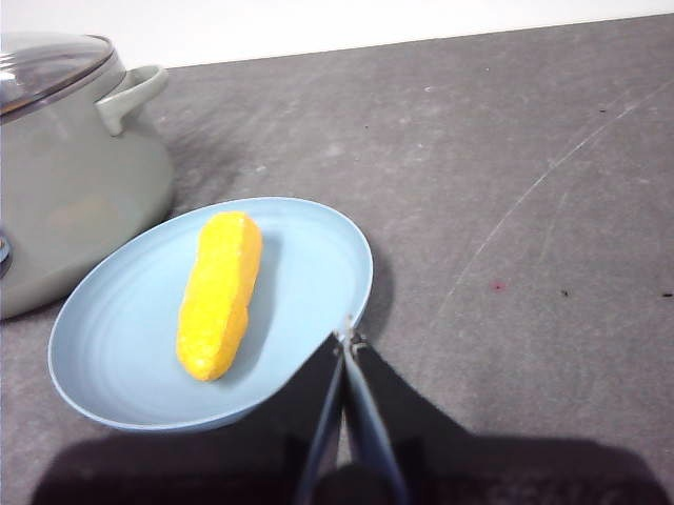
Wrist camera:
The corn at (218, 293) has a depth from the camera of 27.3 centimeters.
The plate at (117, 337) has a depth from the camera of 30.4 centimeters.
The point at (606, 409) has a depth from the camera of 22.0 centimeters.
